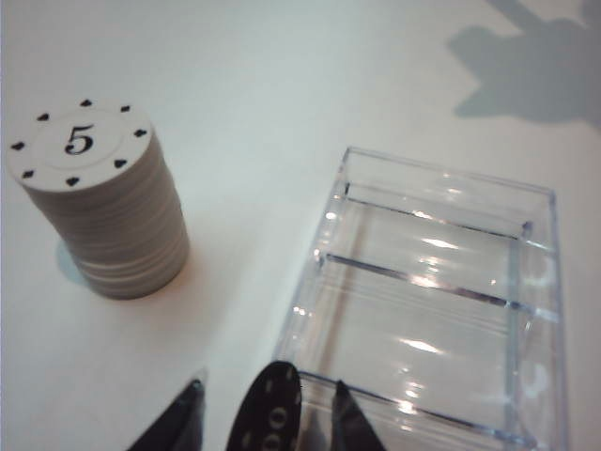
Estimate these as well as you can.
In the gripper's own coordinates, how far up or down is the black chip at (269, 417) from its approach axis (m)?
Answer: 0.005 meters down
